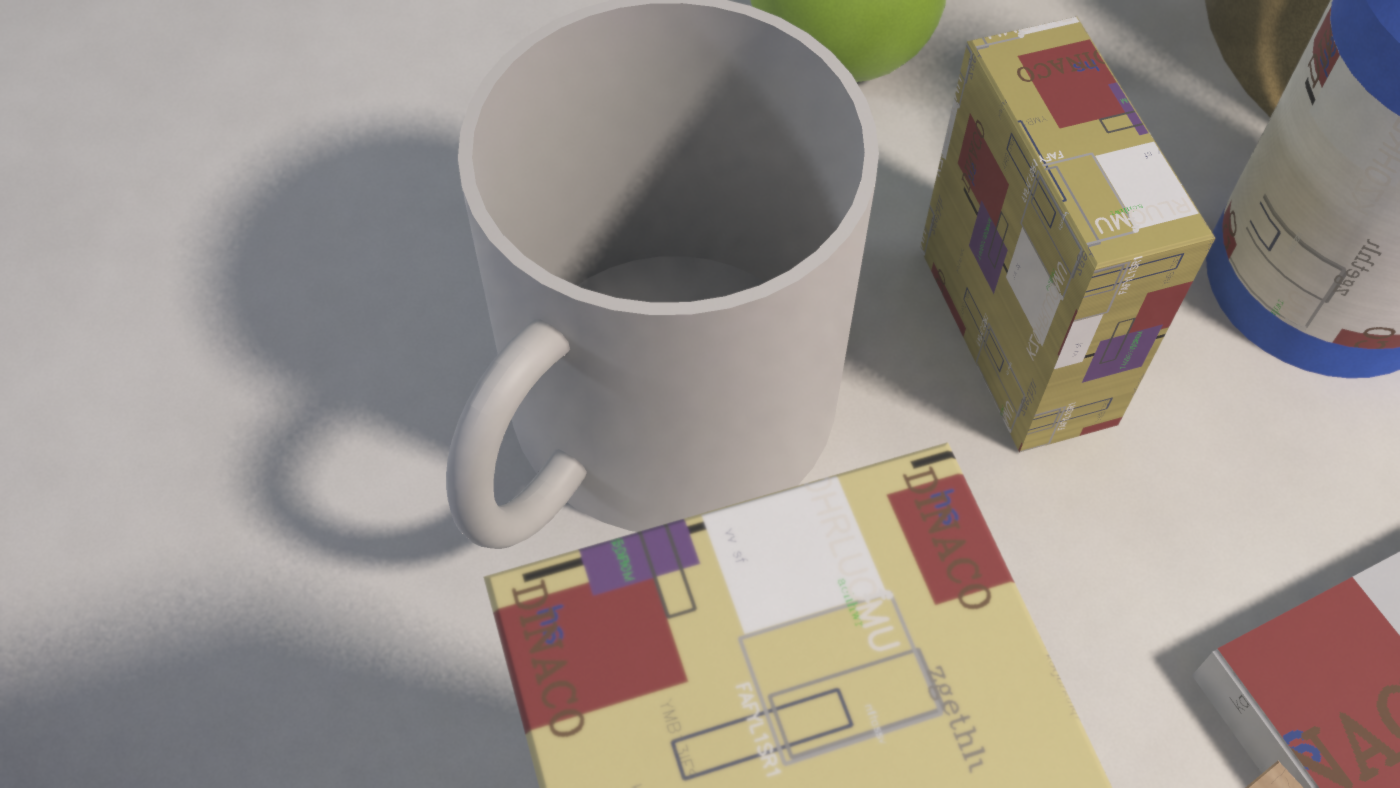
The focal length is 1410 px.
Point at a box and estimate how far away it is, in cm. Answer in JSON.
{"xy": [1057, 232], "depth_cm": 31.9}
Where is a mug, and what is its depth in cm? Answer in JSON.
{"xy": [658, 211], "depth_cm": 38.8}
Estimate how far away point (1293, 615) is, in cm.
33.5
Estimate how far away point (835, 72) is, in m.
0.312
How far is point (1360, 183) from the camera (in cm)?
33.5
